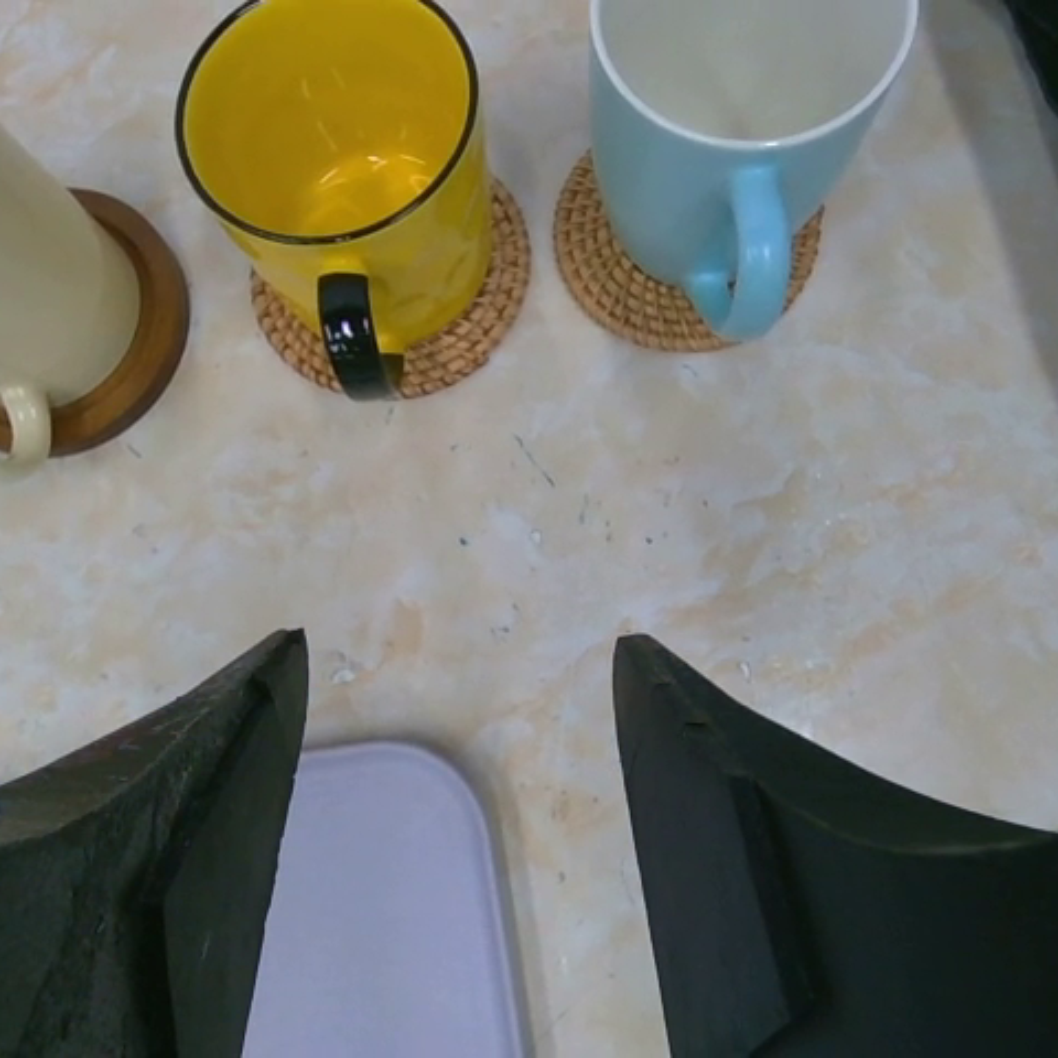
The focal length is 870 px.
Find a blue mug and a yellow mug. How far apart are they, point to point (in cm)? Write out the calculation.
Blue mug: at (735, 109), depth ≈ 29.9 cm
Yellow mug: at (329, 126), depth ≈ 30.1 cm
Gap in the image plane ≈ 14.2 cm
Depth gap = 30.1 − 29.9 = 0.2 cm
Total distance = √(gap in the image plane² + depth gap²) = √(14.2² + 0.2²) = 14.2 cm
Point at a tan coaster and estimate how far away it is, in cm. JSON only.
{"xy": [651, 314], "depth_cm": 31.5}
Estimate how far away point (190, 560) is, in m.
0.318
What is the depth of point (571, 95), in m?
0.341
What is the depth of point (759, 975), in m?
0.077
